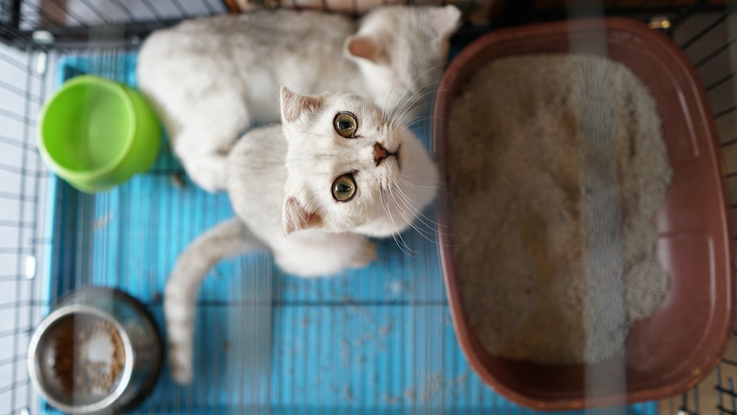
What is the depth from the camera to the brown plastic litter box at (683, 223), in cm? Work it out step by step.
Edge pixels: (583, 19), (583, 408)
Physical size parallel to the image plane: about 37.9 cm
Size in the image = 408 - 19 = 389 px
Focal length: about 510 px
Depth = focal length * physical size / size in the image = 510 * 37.9 / 389 = 49.7 cm
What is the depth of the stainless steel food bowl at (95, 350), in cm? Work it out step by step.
Edge pixels: (27, 350), (163, 350)
Physical size parallel to the image plane: about 14.6 cm
Size in the image = 163 - 27 = 136 px
Depth = focal length * physical size / size in the image = 510 * 14.6 / 136 = 54.8 cm
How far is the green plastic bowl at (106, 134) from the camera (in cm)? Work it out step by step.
Edge pixels: (36, 134), (161, 134)
Physical size parallel to the image plane: about 14.1 cm
Size in the image = 161 - 36 = 125 px
Depth = focal length * physical size / size in the image = 510 * 14.1 / 125 = 57.5 cm
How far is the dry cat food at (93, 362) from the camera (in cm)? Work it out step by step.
Edge pixels: (73, 316), (73, 399)
Physical size parallel to the image plane: about 9.0 cm
Size in the image = 399 - 316 = 83 px
Depth = focal length * physical size / size in the image = 510 * 9.0 / 83 = 55.3 cm
